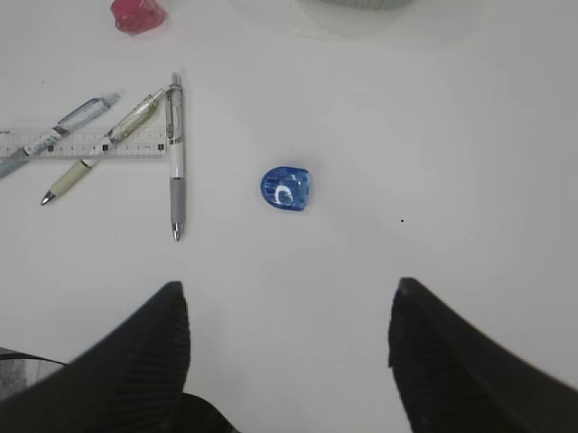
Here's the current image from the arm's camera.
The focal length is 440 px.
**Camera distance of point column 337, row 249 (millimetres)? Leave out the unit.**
383

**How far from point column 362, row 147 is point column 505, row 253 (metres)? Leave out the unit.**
0.148

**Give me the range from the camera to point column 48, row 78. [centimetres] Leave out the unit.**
41.6

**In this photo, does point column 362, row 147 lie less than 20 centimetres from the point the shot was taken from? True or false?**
false

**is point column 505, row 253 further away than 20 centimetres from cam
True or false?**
true

